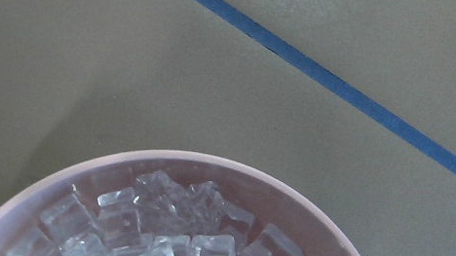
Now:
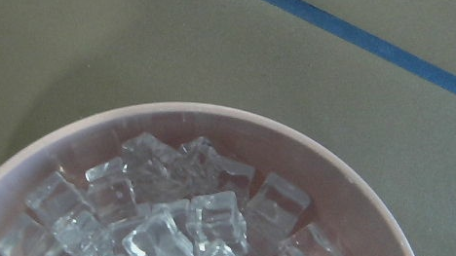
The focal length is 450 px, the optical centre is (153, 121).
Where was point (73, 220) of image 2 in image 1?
[81, 241]
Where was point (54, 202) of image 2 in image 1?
[65, 221]
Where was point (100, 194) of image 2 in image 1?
[109, 220]
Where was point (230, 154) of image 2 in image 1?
[234, 200]
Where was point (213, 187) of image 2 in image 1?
[214, 228]
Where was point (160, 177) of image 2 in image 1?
[167, 213]
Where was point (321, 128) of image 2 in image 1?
[321, 185]
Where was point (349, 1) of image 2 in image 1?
[362, 72]
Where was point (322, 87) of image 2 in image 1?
[327, 147]
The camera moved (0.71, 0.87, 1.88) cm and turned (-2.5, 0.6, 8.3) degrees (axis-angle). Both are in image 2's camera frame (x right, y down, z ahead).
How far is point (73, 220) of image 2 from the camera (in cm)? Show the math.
Same point in image 1: (81, 241)
Lens distortion: small
Without the rotation = (81, 241) rotated by (2.5, -0.6, -8.3) degrees = (94, 230)
Shift in x = 94 − 73 = 21 px
Pixels from centre = 94 − 153 = -59 px
Depth = (focal length × move right − pixels from centre × move ahead) ÷ shift = (450 × 0.71 − (-59) × 1.88) ÷ 21 = (319.5 − (-110.92)) ÷ 21 = 430.42 ÷ 21 = 20.5 cm
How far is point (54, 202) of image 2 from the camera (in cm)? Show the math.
Same point in image 1: (65, 221)
Lens distortion: small
Without the rotation = (65, 221) rotated by (2.5, -0.6, -8.3) degrees = (75, 213)
Shift in x = 75 − 54 = 21 px
Pixels from centre = 75 − 153 = -78 px
Depth = (focal length × move right − pixels from centre × move ahead) ÷ shift = (450 × 0.71 − (-78) × 1.88) ÷ 21 = (319.5 − (-146.64)) ÷ 21 = 466.14 ÷ 21 = 22.2 cm
